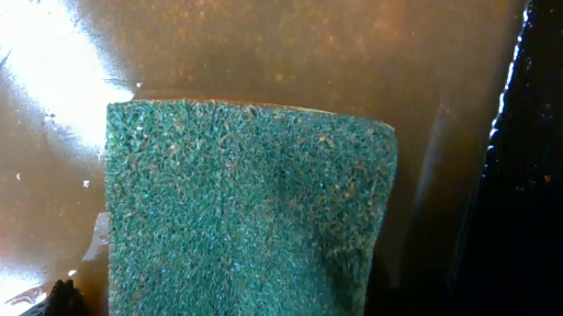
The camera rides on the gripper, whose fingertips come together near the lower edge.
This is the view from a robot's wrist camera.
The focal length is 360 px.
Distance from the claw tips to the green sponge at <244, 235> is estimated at 2.9 centimetres.
